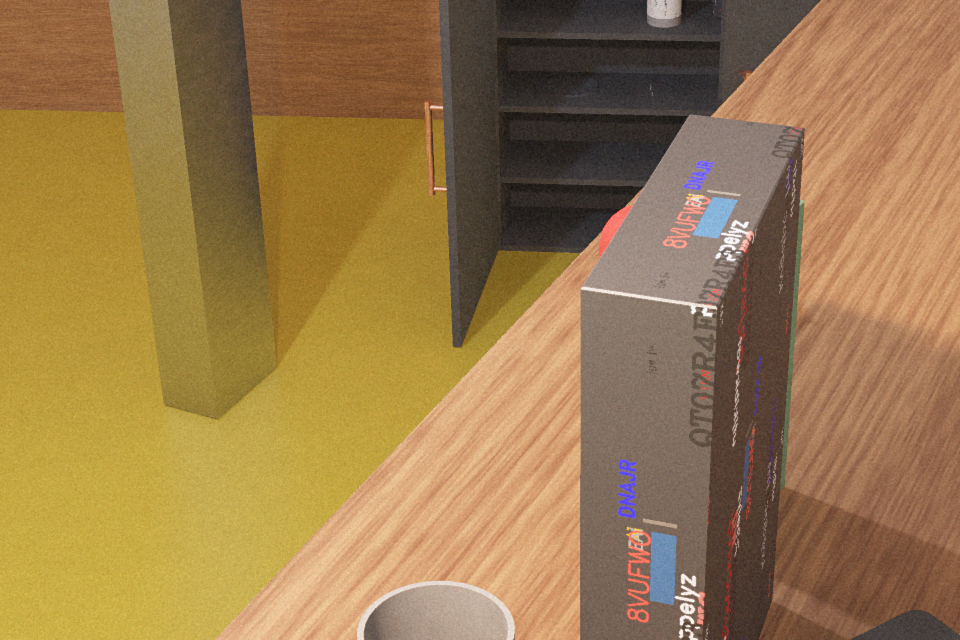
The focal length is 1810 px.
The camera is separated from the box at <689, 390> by 74.9cm.
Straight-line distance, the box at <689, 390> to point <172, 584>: 178.9cm.
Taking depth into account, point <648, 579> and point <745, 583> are 12.3cm apart.
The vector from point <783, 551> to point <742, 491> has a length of 21.4cm.
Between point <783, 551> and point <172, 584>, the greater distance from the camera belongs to point <172, 584>.
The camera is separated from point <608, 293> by 73.9cm.
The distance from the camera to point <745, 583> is 91.1cm.
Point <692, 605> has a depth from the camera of 80.4cm.
